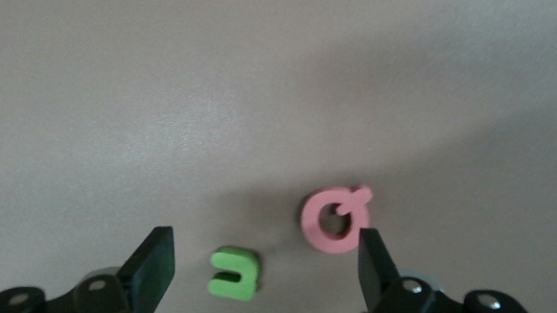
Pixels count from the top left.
Query: If a pointer landed on the green letter at [236, 274] when it was meant for the pink letter at [335, 219], which direction would correct it, right or left?
Result: Right
Query: A point one quarter of the way from the pink letter at [335, 219] toward the green letter at [236, 274] lies on which side of the pink letter at [335, 219], right or left?
Result: Left
